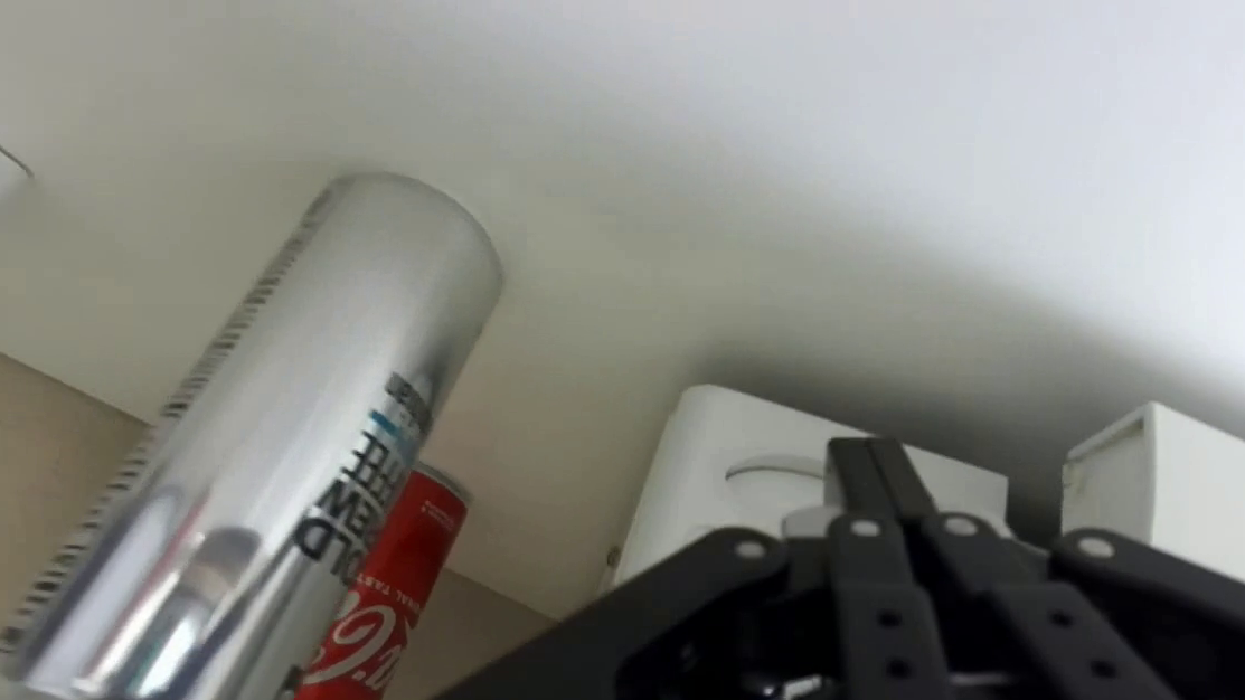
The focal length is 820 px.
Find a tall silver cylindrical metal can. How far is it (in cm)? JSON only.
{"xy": [275, 476], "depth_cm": 18.0}
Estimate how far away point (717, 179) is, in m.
0.197
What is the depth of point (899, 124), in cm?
17.2
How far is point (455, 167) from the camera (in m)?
0.218
